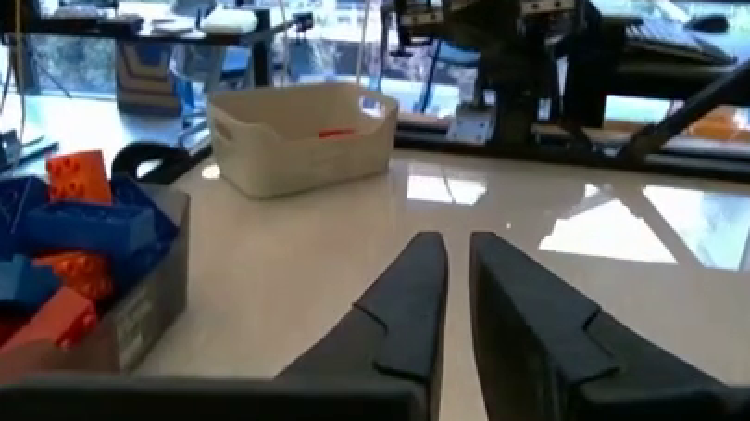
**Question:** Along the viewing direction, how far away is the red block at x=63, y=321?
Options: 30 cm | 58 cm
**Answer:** 30 cm

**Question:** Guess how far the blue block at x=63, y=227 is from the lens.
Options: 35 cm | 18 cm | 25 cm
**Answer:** 35 cm

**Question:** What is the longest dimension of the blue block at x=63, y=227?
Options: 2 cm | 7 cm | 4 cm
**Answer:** 7 cm

